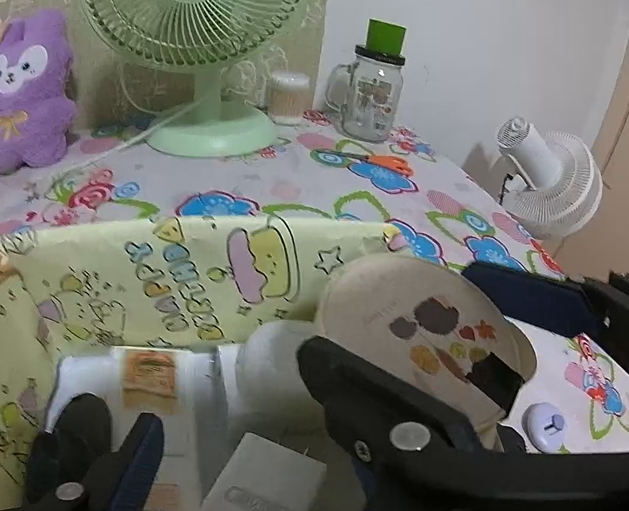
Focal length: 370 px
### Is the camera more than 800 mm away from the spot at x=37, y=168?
no

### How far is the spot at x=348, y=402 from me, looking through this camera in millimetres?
74 mm

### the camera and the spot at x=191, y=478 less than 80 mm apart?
no

